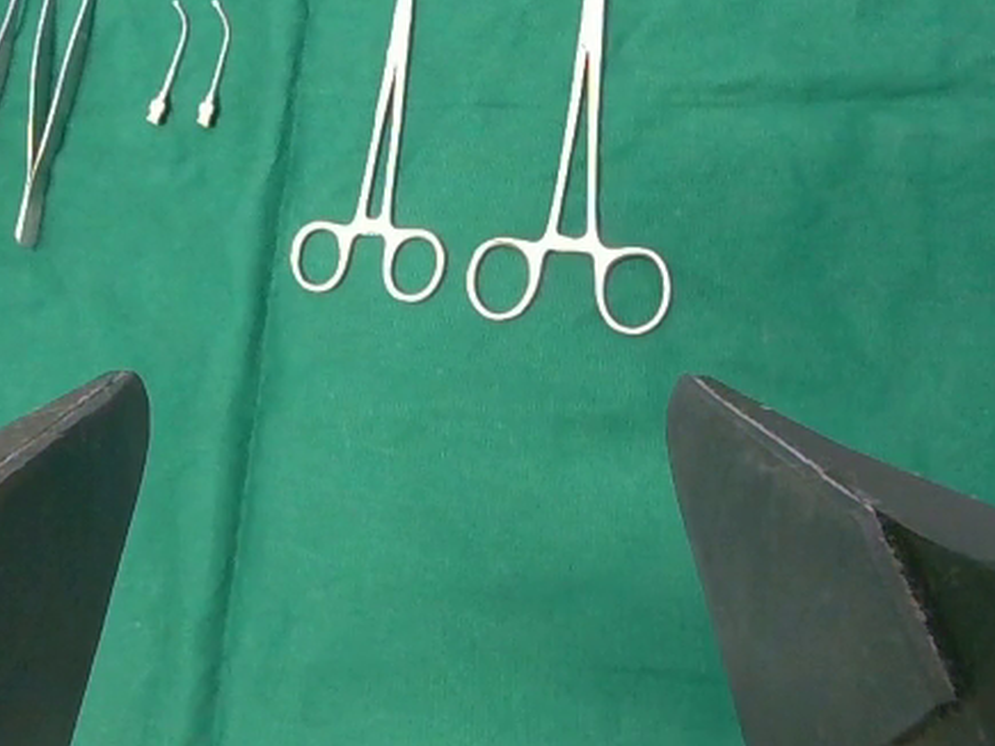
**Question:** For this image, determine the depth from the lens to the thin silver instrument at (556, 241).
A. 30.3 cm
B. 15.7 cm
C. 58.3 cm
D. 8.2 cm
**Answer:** A.

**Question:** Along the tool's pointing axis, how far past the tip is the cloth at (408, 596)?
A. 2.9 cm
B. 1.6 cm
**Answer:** A.

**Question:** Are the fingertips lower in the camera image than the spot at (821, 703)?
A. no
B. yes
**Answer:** A.

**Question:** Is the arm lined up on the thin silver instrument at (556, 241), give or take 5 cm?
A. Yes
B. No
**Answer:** B.

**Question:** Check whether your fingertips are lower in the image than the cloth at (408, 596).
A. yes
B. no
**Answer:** B.

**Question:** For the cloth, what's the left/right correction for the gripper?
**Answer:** Right 0.3 cm.

